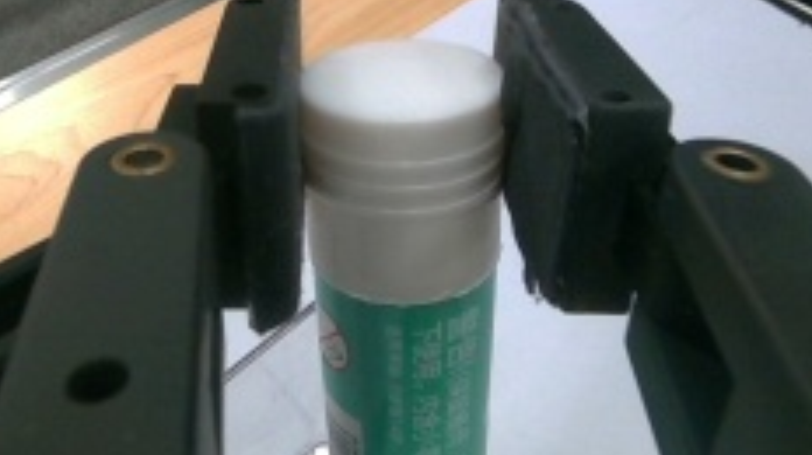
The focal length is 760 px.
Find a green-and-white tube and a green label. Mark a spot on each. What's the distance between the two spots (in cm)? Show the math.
Green-and-white tube: pixel (414, 285), depth ≈ 10.0 cm
Green label: pixel (404, 355), depth ≈ 10.3 cm
Gap across the image ≈ 1.0 cm
Depth gap = 10.3 - 10.0 = 0.3 cm
Distance = √(gap across the image² + depth gap²) = √(1.0² + 0.3²) = 1.0 cm
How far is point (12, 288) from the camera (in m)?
0.077
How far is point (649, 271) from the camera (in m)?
0.082
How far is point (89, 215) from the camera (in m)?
0.070
